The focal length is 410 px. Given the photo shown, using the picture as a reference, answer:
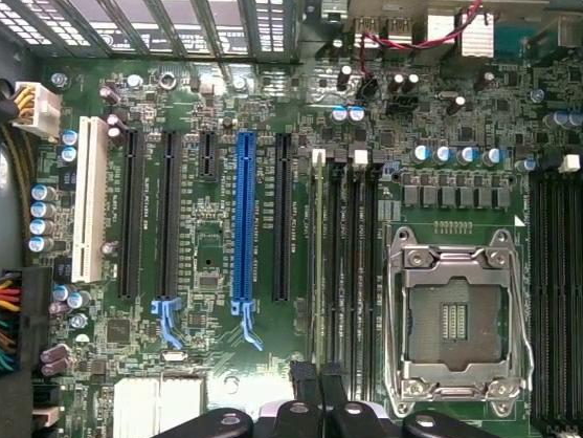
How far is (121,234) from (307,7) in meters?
0.154

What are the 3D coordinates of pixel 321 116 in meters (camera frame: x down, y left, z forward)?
(-0.058, -0.017, 0.234)

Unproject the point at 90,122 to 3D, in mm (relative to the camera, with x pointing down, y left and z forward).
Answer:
(-51, 105, 216)

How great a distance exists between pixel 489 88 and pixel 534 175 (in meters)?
0.057

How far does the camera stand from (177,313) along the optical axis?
22.6 cm

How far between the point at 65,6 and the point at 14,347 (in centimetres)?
16.3

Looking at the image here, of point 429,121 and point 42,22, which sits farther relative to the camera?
point 429,121

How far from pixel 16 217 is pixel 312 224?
16.0 centimetres

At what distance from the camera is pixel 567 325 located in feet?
0.744

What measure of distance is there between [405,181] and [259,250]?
9.1 cm

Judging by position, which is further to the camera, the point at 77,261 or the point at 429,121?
the point at 429,121

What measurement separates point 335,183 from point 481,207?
85 mm

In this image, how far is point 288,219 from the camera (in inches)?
8.99

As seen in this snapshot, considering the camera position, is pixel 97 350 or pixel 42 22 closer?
pixel 42 22

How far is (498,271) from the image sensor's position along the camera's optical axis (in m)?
0.223

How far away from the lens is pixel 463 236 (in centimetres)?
23.1

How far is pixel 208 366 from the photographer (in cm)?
22.4

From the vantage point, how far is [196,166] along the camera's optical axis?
231 millimetres

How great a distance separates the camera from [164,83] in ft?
0.768

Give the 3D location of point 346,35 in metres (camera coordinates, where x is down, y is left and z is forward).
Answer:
(-0.103, -0.031, 0.231)

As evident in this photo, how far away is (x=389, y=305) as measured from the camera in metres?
0.219
